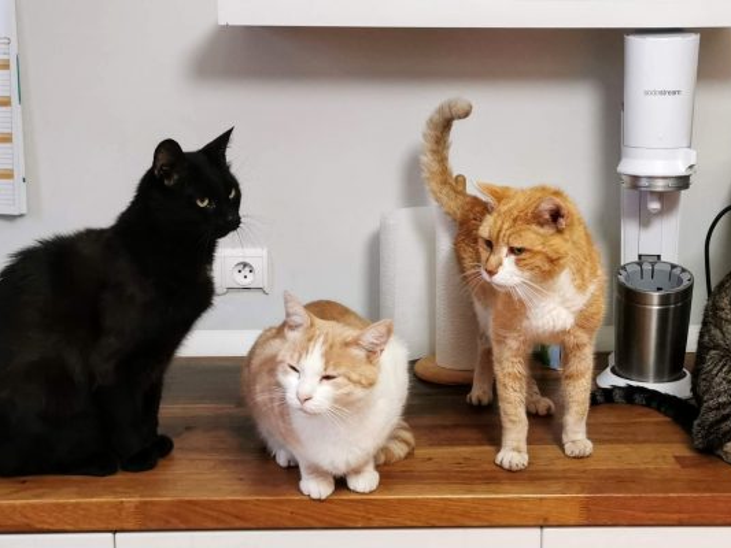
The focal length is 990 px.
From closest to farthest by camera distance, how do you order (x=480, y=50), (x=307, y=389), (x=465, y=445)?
1. (x=307, y=389)
2. (x=465, y=445)
3. (x=480, y=50)

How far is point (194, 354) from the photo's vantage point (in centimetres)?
192

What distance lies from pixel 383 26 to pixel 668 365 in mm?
746

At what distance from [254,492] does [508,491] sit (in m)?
0.34

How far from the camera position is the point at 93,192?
1.83 m

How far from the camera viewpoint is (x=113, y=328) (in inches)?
53.0

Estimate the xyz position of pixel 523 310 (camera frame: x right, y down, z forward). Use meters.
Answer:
(0.22, 0.05, 1.36)

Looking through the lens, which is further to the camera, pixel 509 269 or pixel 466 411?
pixel 466 411

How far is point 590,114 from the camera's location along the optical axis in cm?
178

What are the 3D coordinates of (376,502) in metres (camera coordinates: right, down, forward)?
(0.01, 0.30, 1.31)

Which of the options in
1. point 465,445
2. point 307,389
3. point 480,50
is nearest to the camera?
point 307,389

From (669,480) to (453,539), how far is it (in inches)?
12.2

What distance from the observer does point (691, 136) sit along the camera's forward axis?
5.67 ft

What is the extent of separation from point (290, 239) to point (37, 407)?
64cm

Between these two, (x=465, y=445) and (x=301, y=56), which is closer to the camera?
(x=465, y=445)

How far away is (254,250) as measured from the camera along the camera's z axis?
6.08ft

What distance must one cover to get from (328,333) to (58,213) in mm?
774

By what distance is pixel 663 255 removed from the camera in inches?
66.1

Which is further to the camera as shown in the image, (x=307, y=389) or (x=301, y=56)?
(x=301, y=56)

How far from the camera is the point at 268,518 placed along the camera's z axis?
132cm

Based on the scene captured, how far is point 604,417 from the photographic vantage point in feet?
5.15

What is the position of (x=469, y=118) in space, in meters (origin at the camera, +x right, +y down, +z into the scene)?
(0.19, -0.28, 1.79)

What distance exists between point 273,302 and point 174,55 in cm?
49
